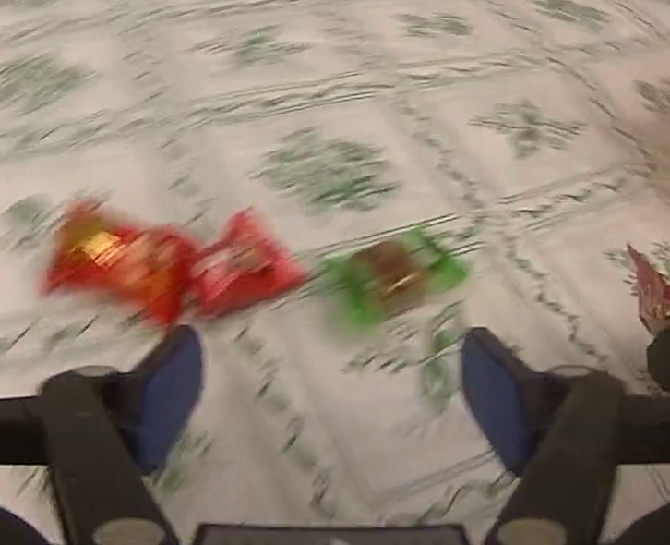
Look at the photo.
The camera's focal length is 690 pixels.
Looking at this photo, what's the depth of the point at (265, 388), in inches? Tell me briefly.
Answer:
About 7.7 inches from the camera.
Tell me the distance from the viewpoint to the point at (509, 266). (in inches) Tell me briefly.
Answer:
Looks like 9.3 inches.
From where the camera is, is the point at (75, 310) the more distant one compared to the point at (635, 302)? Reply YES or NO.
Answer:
NO
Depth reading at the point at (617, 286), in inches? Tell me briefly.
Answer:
9.3 inches from the camera.
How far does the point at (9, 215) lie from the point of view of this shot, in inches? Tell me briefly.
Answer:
That's 8.7 inches.
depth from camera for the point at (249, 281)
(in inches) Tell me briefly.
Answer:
Around 8.1 inches.
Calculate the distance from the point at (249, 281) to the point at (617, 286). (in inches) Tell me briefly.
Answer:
They're about 5.2 inches apart.
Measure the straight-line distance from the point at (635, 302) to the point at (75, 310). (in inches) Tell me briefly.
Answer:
My estimate is 7.5 inches.
